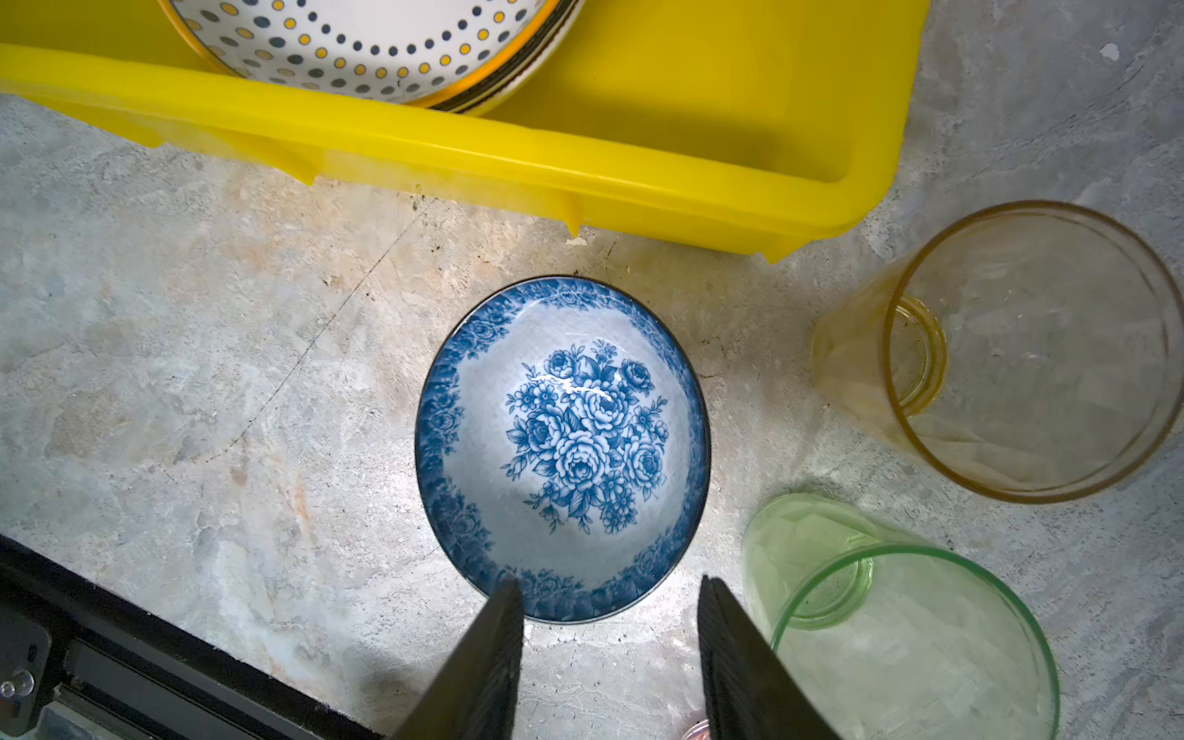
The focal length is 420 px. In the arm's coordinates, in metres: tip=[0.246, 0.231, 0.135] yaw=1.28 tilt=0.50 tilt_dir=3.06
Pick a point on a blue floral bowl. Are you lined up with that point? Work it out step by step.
Blue floral bowl: at (565, 443)
Where the gripper would land: (626, 491)
Offset right in the picture ≈ -0.029 m
Offset up in the picture ≈ 0.018 m
Picture right, in the arm's axes = (cos(yaw), sin(yaw)) = (cos(1.28), sin(1.28)) = (0.287, 0.958)
Picture up, in the arm's axes = (-sin(yaw), cos(yaw)) = (-0.958, 0.287)
Move = offset right × picture right + offset up × picture up = -0.029 × (0.287, 0.958) + 0.018 × (-0.958, 0.287) = (-0.026, -0.023) m
New position = tip + move = (0.246, 0.231) + (-0.026, -0.023) = (0.220, 0.208) m
Distance to move = √((-0.026)² + (-0.023)²) = 0.035 m
Lined up (within 0.02 m)? 0.035 ≥ 0.02, so no
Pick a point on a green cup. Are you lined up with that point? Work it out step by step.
Green cup: at (865, 584)
Where the gripper would land: (626, 491)
Offset right in the picture ≈ 0.116 m
Offset up in the picture ≈ -0.050 m
Picture right, in the arm's axes = (cos(yaw), sin(yaw)) = (cos(1.28), sin(1.28)) = (0.287, 0.958)
Picture up, in the arm's axes = (-sin(yaw), cos(yaw)) = (-0.958, 0.287)
Move = offset right × picture right + offset up × picture up = 0.116 × (0.287, 0.958) + (-0.050) × (-0.958, 0.287) = (0.081, 0.097) m
New position = tip + move = (0.246, 0.231) + (0.081, 0.097) = (0.327, 0.328) m
Distance to move = √(0.081² + 0.097²) = 0.126 m
Lined up (within 0.02 m)? 0.126 ≥ 0.02, so no
